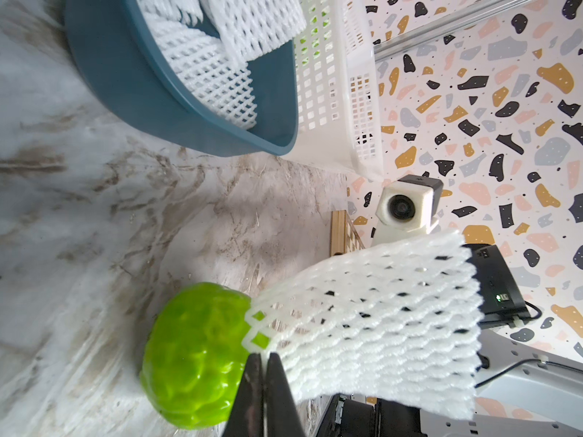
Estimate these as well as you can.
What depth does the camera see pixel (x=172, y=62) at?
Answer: 0.145 metres
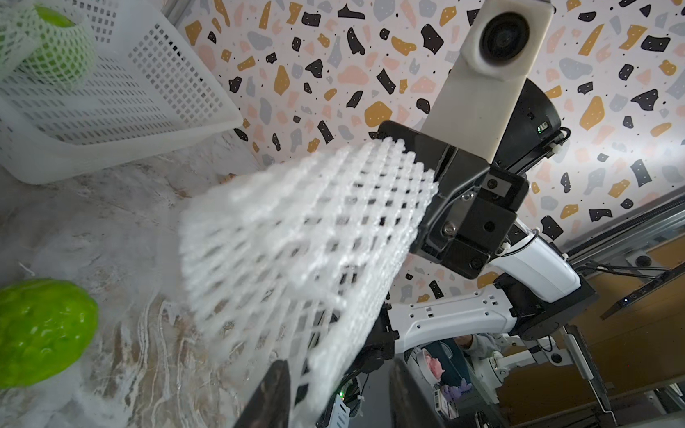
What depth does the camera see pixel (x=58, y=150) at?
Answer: 0.232 metres
